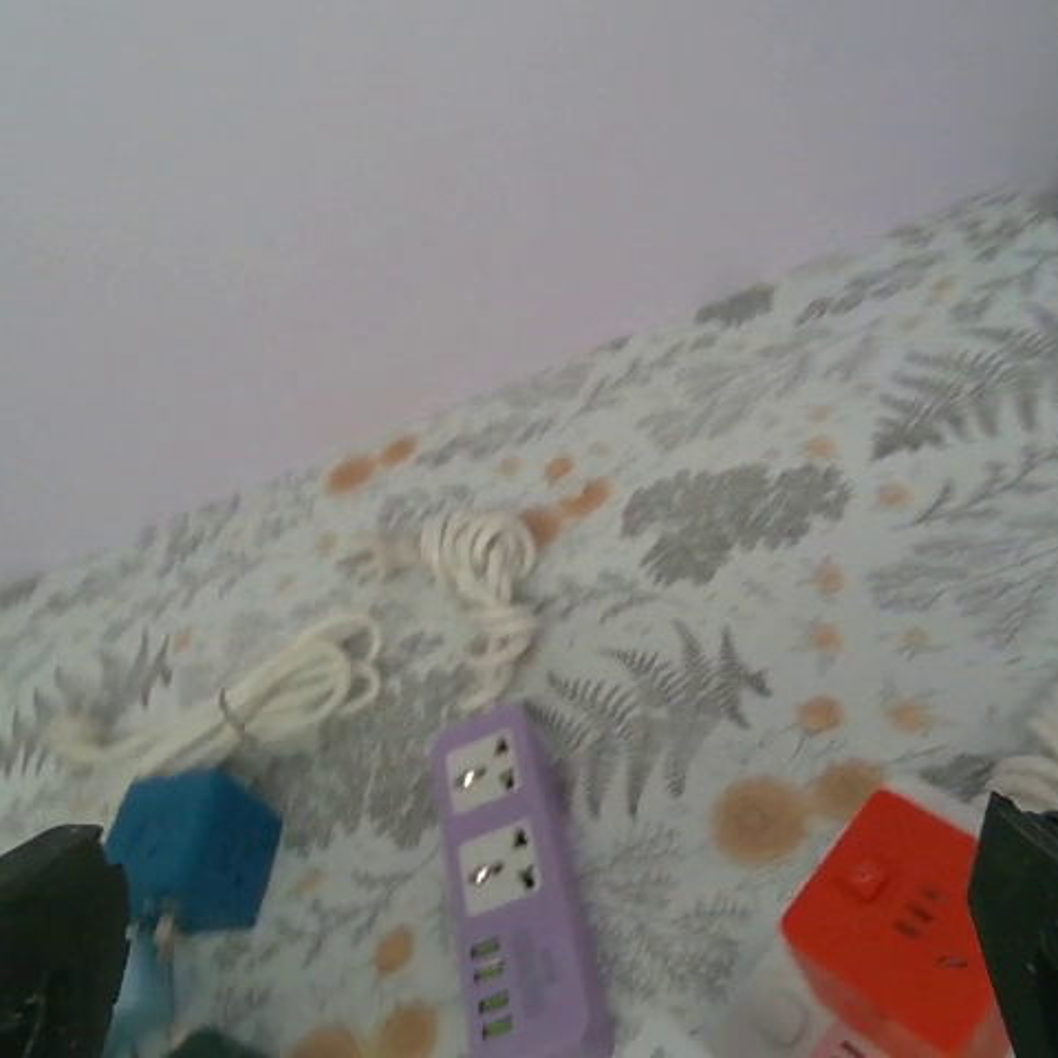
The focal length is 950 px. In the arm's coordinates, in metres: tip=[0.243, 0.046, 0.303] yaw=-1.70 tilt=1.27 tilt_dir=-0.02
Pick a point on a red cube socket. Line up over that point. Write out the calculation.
Red cube socket: at (878, 924)
Going straight down, the gripper lands: below the image
Offset right in the image ≈ 0.021 m
Offset up in the image ≈ 0.076 m
Image right, in the arm's axes = (cos(yaw), sin(yaw)) = (cos(-1.70), sin(-1.70)) = (-0.129, -0.992)
Image up, in the arm's axes = (-sin(yaw), cos(yaw)) = (0.992, -0.129)
Move = offset right × image right + offset up × image up = 0.021 × (-0.129, -0.992) + 0.076 × (0.992, -0.129) = (0.073, -0.031) m
New position = tip + move = (0.243, 0.046) + (0.073, -0.031) = (0.316, 0.015) m
Length of the move = √(0.073² + (-0.031)²) = 0.079 m
Lined up before the move (within 0.02 m)? 0.079 ≥ 0.02, so no
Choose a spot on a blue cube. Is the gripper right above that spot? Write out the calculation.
Blue cube: at (190, 843)
Going straight down, the gripper lands: below the image
Offset right in the image ≈ -0.273 m
Offset up in the image ≈ 0.167 m
Image right, in the arm's axes = (cos(yaw), sin(yaw)) = (cos(-1.70), sin(-1.70)) = (-0.129, -0.992)
Image up, in the arm's axes = (-sin(yaw), cos(yaw)) = (0.992, -0.129)
Move = offset right × image right + offset up × image up = -0.273 × (-0.129, -0.992) + 0.167 × (0.992, -0.129) = (0.201, 0.249) m
New position = tip + move = (0.243, 0.046) + (0.201, 0.249) = (0.444, 0.295) m
Length of the move = √(0.201² + 0.249²) = 0.320 m
Lined up (within 0.02 m)? 0.320 ≥ 0.02, so no
